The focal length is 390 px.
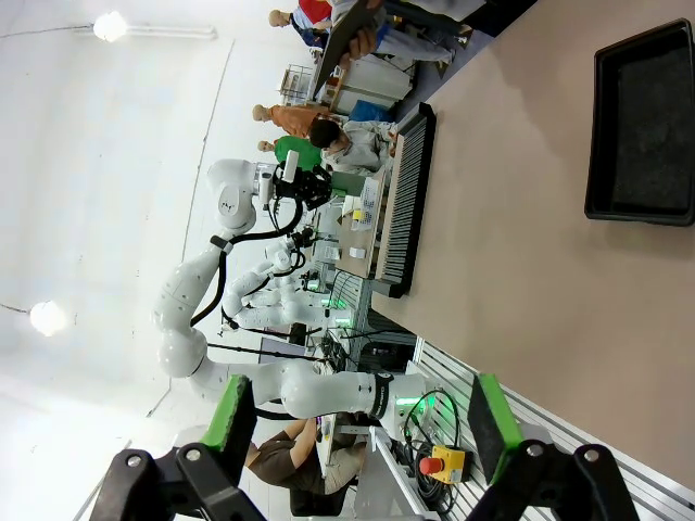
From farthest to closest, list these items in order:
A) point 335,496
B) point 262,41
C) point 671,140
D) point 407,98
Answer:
point 262,41, point 407,98, point 335,496, point 671,140

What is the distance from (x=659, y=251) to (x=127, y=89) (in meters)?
6.39

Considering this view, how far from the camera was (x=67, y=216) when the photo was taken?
179.28 inches

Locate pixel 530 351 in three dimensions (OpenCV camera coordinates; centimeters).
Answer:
(22.3, 9.9, 44.3)

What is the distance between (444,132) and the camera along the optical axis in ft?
2.73

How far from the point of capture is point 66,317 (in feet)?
15.02

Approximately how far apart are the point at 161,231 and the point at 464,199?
5.26 meters

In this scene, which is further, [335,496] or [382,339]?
[335,496]

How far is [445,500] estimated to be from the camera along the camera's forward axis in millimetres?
794

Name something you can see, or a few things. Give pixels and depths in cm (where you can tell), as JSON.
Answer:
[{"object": "tray", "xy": [641, 130], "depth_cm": 28.1}, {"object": "green board", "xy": [355, 185]}]

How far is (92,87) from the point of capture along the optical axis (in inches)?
179.58

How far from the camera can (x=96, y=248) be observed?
474.4cm

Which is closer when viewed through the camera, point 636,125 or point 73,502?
point 636,125

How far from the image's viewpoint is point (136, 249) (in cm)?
495.1

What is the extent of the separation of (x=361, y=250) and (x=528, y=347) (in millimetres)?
1707

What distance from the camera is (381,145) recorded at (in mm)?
2712

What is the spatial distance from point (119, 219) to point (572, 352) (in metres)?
5.75

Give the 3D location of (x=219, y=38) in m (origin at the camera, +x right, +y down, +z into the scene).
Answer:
(-2.073, -3.697, 5.214)
